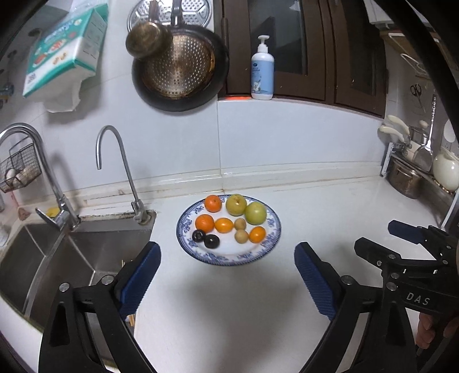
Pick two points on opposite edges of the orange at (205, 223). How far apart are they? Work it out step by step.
Real size ≈ 3.8 cm
Opposite edges: (196, 218), (213, 227)
Apparent size = √((213 − 196)² + (227 − 218)²) = 19 px
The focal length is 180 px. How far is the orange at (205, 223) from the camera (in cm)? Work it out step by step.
Depth = focal length × real size ÷ apparent size = 180 × 3.8 ÷ 19 = 36.0 cm
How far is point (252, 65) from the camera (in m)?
0.352
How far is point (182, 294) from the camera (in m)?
0.230
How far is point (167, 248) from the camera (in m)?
0.316
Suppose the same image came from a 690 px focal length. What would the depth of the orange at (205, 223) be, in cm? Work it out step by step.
Depth = focal length × real size ÷ apparent size = 690 × 3.8 ÷ 19 = 138.0 cm
